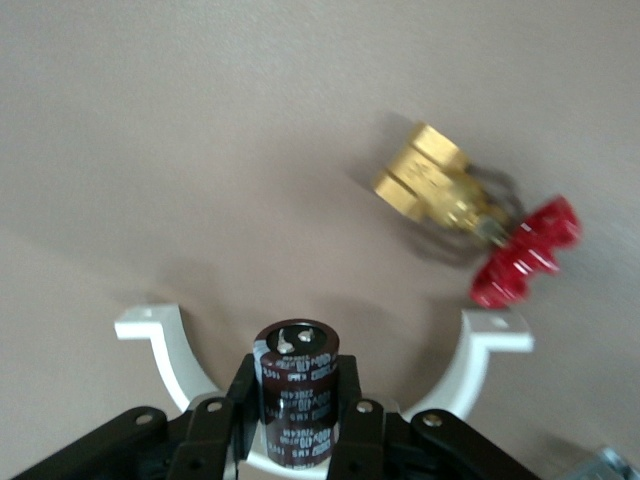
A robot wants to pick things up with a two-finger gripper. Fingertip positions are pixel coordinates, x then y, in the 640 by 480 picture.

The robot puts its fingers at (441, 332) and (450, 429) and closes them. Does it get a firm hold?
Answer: No

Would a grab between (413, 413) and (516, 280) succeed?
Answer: No

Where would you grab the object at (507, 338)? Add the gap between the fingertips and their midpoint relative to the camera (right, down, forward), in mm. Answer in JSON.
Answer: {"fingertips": [[426, 336], [494, 379]], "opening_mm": 41, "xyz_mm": [68, 57, 192]}

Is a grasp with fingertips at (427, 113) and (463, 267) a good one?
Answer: No

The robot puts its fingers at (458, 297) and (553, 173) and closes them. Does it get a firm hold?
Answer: Yes

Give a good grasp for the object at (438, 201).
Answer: [[394, 253], [505, 127]]

